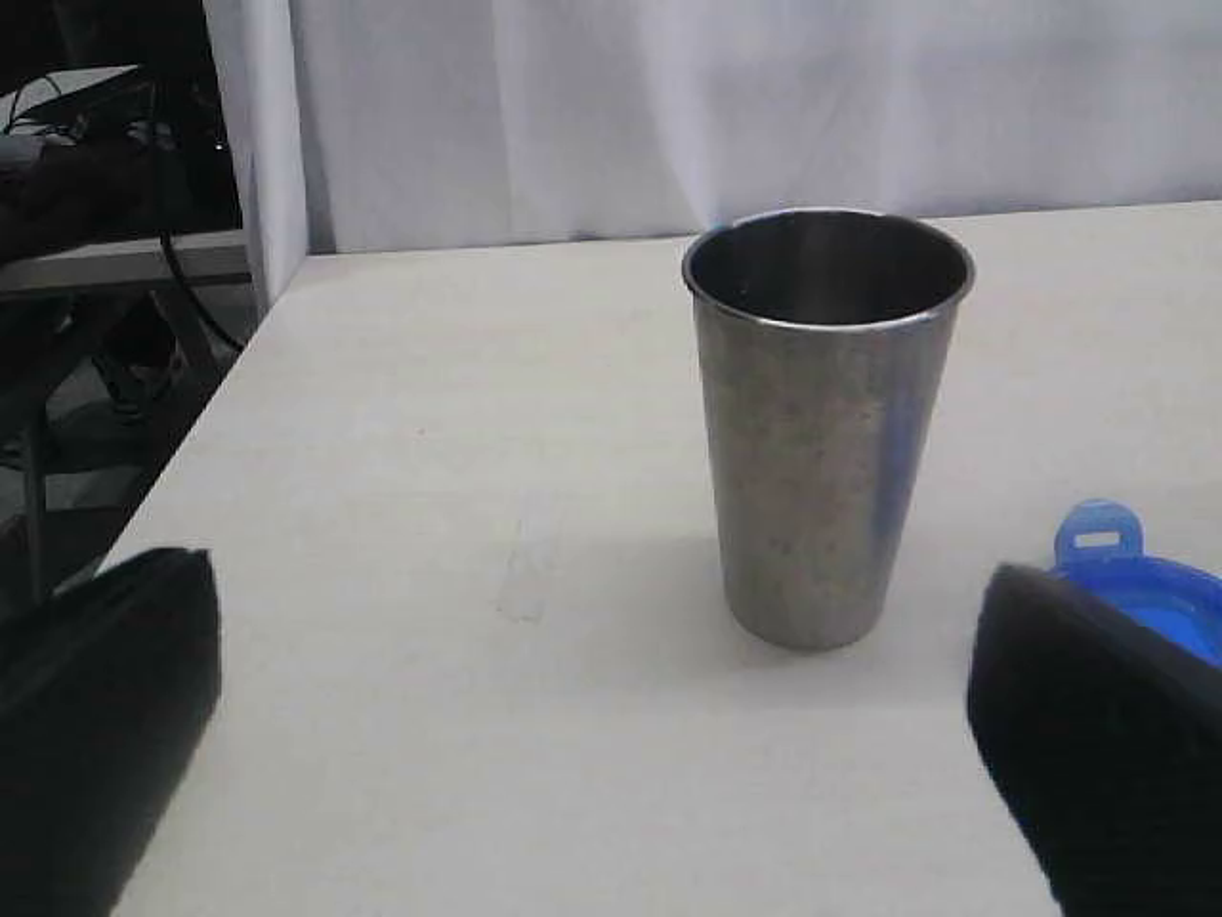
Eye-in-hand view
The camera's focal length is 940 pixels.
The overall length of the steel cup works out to 153 mm.
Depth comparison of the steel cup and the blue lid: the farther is the blue lid.
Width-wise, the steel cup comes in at 74 mm.
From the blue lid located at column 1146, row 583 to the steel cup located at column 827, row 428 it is 172 mm.
